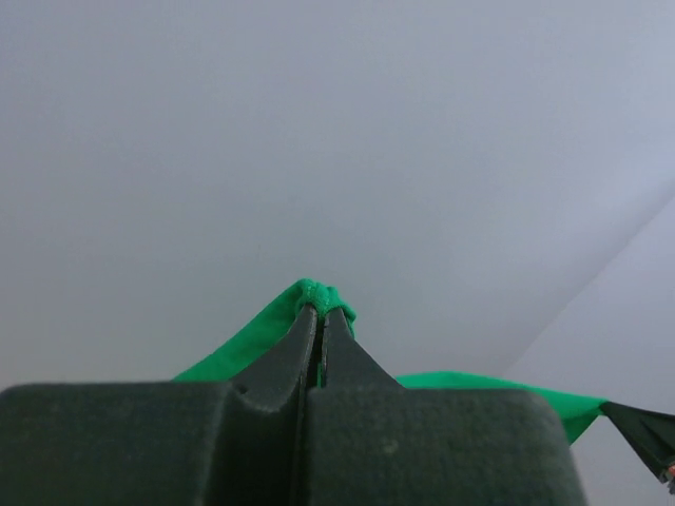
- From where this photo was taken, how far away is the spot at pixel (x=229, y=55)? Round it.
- 12 in, roughly.
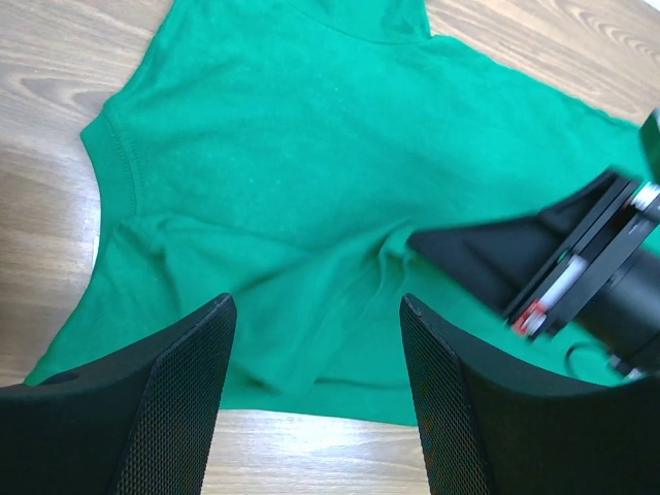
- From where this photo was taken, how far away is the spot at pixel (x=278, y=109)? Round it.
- 12 in, roughly.
